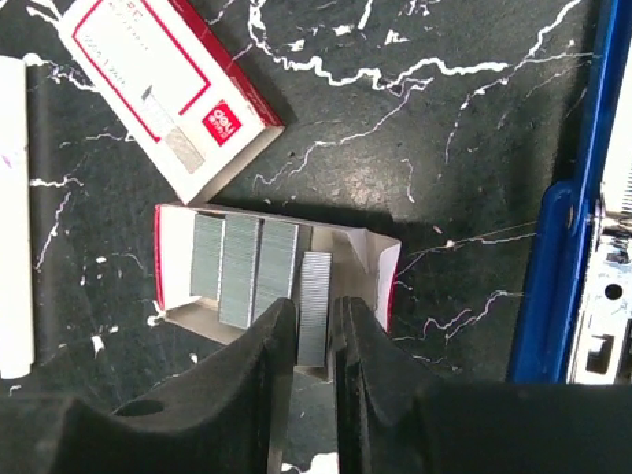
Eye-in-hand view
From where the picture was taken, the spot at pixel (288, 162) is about 17 centimetres away.
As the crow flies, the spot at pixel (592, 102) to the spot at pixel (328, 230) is 7 centimetres.
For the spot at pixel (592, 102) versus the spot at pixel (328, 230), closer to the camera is the spot at pixel (592, 102).
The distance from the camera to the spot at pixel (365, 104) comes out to 16 centimetres.
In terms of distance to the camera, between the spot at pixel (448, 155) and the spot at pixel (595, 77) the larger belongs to the spot at pixel (448, 155).
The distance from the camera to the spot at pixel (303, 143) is 17 centimetres.
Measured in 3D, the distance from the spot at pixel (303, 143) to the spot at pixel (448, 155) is 4 centimetres.
